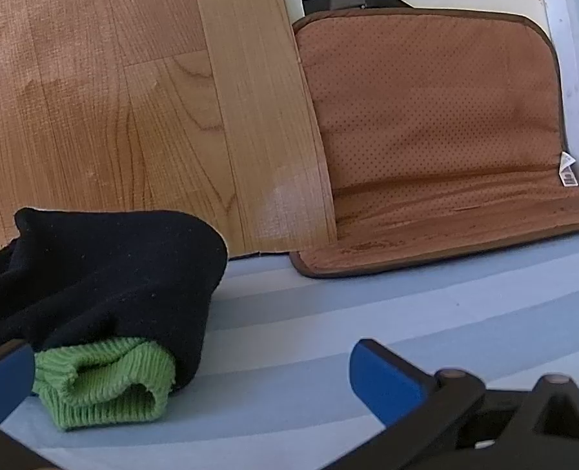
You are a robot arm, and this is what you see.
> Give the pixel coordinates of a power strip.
Not in this picture.
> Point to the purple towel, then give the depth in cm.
Can't see any purple towel.
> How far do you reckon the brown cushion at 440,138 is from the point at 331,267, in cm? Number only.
21.9
